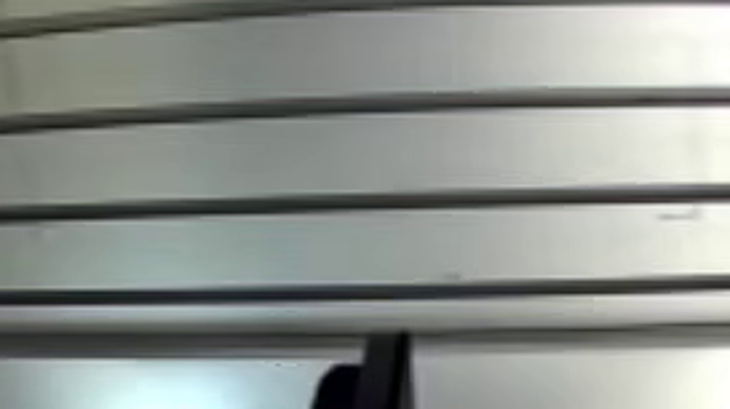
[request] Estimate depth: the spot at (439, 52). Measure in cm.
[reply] Approximately 47.1 centimeters
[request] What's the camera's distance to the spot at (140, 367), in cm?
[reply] Approximately 54.2 centimeters
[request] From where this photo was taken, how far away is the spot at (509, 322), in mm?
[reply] Approximately 522 millimeters
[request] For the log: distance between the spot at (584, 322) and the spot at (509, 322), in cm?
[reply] Approximately 3.9 centimeters
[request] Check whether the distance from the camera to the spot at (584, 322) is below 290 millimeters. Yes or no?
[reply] No
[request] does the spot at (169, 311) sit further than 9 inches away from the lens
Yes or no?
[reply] Yes
